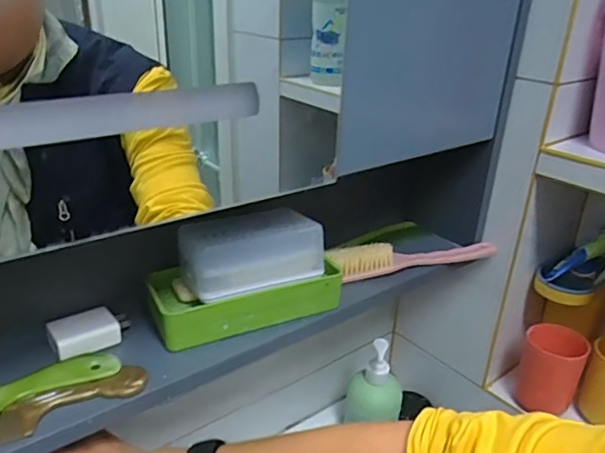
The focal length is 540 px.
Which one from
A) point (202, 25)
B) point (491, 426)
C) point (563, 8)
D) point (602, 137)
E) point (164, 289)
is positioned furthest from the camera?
point (202, 25)

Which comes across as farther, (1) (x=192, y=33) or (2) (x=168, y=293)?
(1) (x=192, y=33)

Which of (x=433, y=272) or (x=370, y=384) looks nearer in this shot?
(x=433, y=272)

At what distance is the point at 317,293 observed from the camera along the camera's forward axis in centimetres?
51.1

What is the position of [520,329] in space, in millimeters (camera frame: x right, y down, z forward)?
(276, 132, 696)

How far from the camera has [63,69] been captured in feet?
2.140

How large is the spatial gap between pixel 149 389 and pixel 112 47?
46.3 centimetres

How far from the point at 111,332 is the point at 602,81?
1.787 feet

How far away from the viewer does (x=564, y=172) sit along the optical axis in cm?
56.9

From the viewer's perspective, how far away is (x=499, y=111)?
594 millimetres

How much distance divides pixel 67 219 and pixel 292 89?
16.28 inches

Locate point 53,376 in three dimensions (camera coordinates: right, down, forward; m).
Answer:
(-0.193, 0.117, 0.408)

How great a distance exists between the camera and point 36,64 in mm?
639

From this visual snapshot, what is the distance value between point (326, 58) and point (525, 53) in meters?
0.432

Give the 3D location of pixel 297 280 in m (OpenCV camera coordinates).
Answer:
(-0.005, 0.050, 0.496)

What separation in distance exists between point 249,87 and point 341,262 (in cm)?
25.0

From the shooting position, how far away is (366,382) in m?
0.691

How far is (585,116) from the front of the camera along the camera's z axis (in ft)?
2.057

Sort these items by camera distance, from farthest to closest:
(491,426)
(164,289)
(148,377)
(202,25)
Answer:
(202,25)
(164,289)
(148,377)
(491,426)

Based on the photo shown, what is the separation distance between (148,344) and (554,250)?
531mm

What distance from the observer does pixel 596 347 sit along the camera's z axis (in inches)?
25.34

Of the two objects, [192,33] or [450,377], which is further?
[192,33]

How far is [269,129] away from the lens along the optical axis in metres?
0.961
